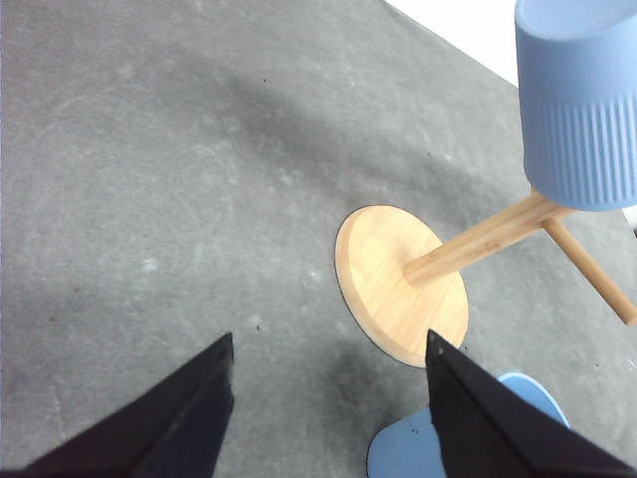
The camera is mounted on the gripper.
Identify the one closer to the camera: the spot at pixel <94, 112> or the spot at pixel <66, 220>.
spot at pixel <66, 220>
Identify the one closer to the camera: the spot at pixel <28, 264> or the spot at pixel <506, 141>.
spot at pixel <28, 264>
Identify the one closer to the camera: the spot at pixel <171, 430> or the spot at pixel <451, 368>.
spot at pixel <171, 430>
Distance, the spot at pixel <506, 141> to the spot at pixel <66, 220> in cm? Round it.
64
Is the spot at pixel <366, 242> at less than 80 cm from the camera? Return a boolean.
true
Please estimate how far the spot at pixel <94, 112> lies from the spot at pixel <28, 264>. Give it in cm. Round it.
12
